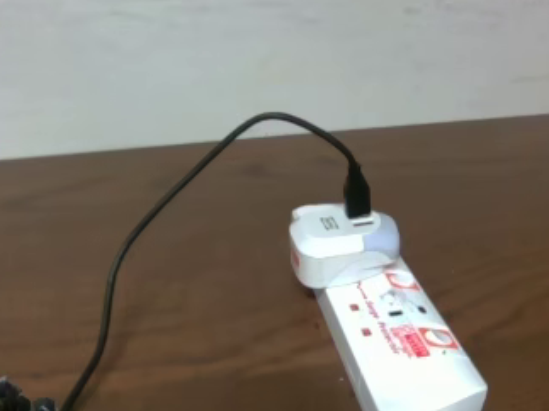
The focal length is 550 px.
Q1. Of the two, the point at (50, 294) and the point at (264, 22), which one is farther back?
A1. point at (264, 22)

Q2. Of the two, the point at (41, 318) and the point at (147, 211), which one is farther back?
A2. point at (147, 211)

Q3. Of the two, the point at (254, 136) and the point at (510, 191), which one is farther back?
A3. point at (254, 136)

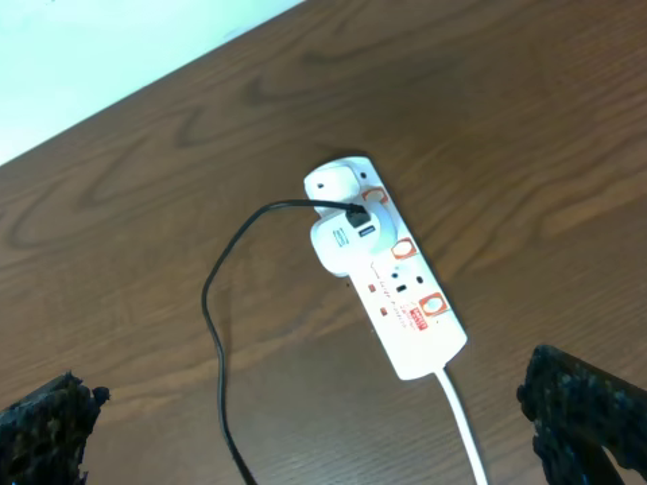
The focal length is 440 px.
Q4. Of the two, the point at (535, 284) and the point at (325, 135), which one is farther back?
A4. point at (325, 135)

Q5. Of the two, the point at (612, 439) and the point at (522, 50), which one is farther back?
A5. point at (522, 50)

Q6. Of the two, the point at (326, 442) and the point at (498, 72), which one is farther back?
A6. point at (498, 72)

